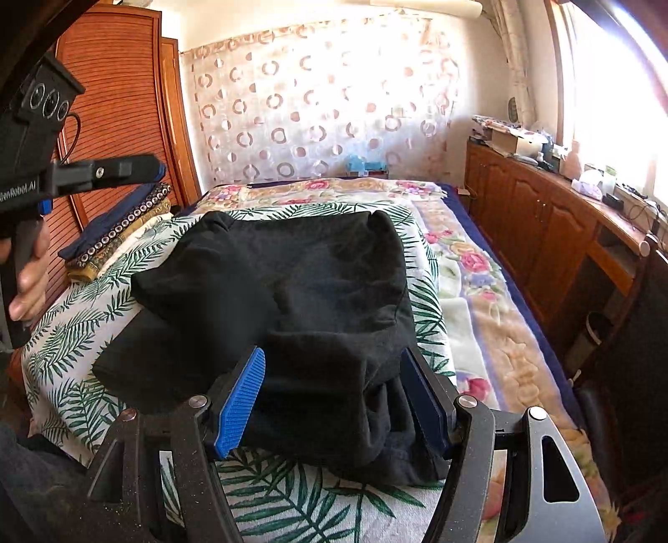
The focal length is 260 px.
<question>depth of the bed at (480, 293)</question>
<answer>0.60 metres</answer>
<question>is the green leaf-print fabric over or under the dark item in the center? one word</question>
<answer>under</answer>
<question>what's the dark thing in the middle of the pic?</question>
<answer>crumpled black cloth or garment</answer>
<question>From the spot at pixel (168, 103), how far is the bed at (480, 293)?</question>
<answer>1.75 metres</answer>
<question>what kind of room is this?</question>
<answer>It's a bedroom with wooden cabinets and a bright window.</answer>
